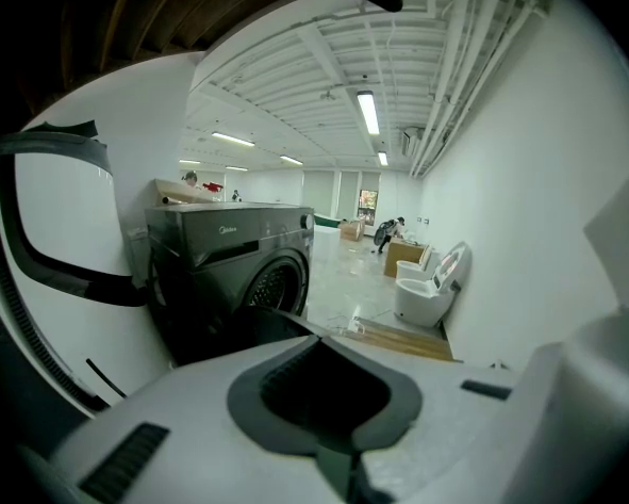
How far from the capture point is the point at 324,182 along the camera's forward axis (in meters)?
5.452

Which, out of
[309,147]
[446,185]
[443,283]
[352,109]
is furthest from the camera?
[309,147]

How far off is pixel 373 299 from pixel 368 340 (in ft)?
2.993

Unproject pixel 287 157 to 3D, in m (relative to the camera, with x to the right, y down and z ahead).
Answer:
(-0.890, -3.130, 4.850)

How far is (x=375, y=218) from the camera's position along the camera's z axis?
5.384 metres

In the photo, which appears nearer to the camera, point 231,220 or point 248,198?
point 231,220

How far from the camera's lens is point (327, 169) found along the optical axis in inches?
208.80

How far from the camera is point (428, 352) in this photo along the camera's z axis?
1.058 m

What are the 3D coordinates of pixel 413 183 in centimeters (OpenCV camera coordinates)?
(331.0, -233.1, 465.1)

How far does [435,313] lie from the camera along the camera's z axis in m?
1.396

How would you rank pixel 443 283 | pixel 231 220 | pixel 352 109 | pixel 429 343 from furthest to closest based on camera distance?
pixel 352 109 → pixel 443 283 → pixel 429 343 → pixel 231 220

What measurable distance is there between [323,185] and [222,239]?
5.659 meters

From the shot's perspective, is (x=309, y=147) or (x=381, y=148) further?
(x=309, y=147)

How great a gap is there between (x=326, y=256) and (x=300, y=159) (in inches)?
149.55

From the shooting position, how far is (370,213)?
17.707 ft

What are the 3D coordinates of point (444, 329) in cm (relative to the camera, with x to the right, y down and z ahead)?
(143.8, 85.9, 136.2)

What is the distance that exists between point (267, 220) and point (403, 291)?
1665mm

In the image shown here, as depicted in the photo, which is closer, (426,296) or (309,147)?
(426,296)

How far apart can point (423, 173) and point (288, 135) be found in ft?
13.896

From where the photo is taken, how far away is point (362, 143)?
3.621 metres

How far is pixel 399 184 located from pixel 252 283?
19.182 ft

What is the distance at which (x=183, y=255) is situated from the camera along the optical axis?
11.83 inches

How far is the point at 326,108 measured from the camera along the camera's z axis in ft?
7.393
